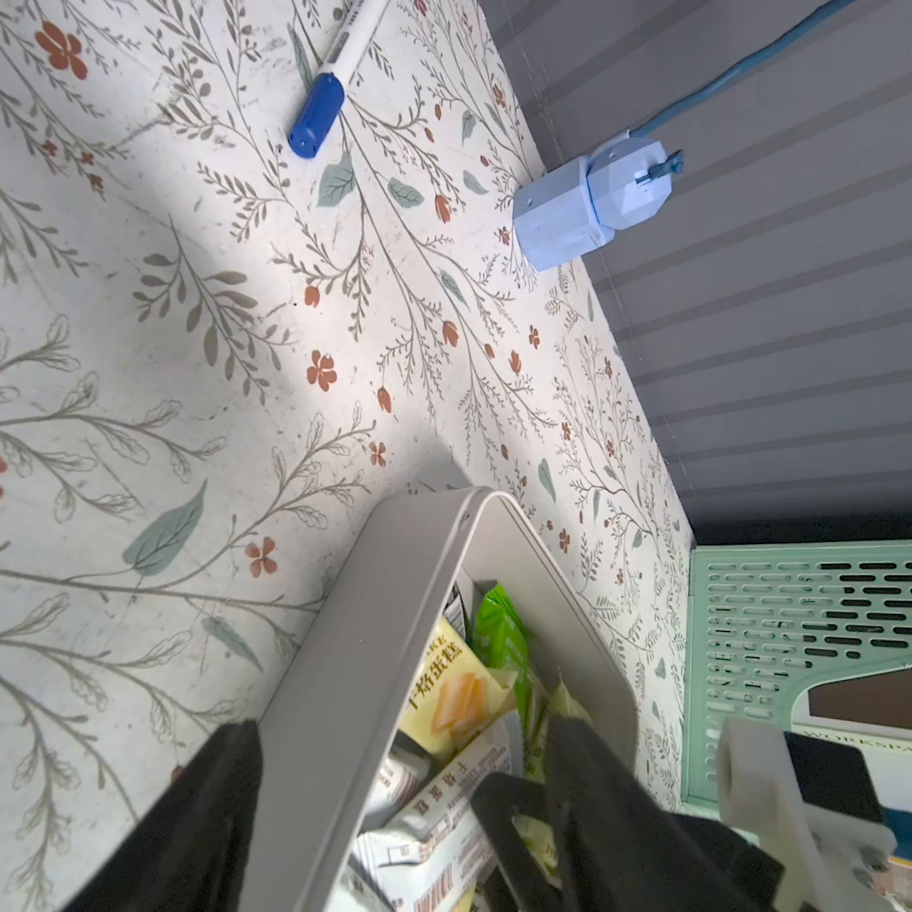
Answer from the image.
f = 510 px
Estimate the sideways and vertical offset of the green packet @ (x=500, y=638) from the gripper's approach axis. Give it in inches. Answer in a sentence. To line the gripper up with the green packet @ (x=500, y=638) in its own frame, it should move 2.1 inches to the right and 4.2 inches down.
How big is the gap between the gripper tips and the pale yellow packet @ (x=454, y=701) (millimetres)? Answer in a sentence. From the end effector fingertips to the pale yellow packet @ (x=454, y=701) it is 129 millimetres.
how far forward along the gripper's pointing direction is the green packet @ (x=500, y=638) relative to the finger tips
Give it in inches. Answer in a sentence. Moving straight along its axis, the tool tip reaches the level of the green packet @ (x=500, y=638) after 5.1 inches.
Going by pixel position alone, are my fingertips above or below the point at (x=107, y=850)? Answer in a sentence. In the picture, the fingertips are above the point at (x=107, y=850).
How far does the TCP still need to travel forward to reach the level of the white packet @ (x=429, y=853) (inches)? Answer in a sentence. Measured along the approach axis, the fingertips are short of the white packet @ (x=429, y=853) by 1.7 inches.
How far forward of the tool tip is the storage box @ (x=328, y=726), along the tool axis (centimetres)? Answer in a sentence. Projected onto the approach axis, the distance from the fingertips to the storage box @ (x=328, y=726) comes to 4.7 centimetres.
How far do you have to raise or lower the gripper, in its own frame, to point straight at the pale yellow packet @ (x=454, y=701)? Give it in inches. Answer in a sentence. The gripper's vertical error to the pale yellow packet @ (x=454, y=701), expressed in its own frame, is 3.7 inches down.
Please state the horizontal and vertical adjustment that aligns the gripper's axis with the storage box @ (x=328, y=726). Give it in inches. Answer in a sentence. The alignment correction needed for the storage box @ (x=328, y=726) in the end effector's frame is 0.8 inches to the left and 2.3 inches down.
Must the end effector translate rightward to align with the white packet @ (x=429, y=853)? Yep.
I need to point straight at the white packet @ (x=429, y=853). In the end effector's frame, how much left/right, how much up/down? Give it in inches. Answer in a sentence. Aligning the claw with the white packet @ (x=429, y=853) in the gripper's own frame takes 0.5 inches to the right and 4.7 inches down.
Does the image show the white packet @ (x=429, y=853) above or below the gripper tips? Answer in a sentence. The white packet @ (x=429, y=853) appears below the gripper tips in the image.
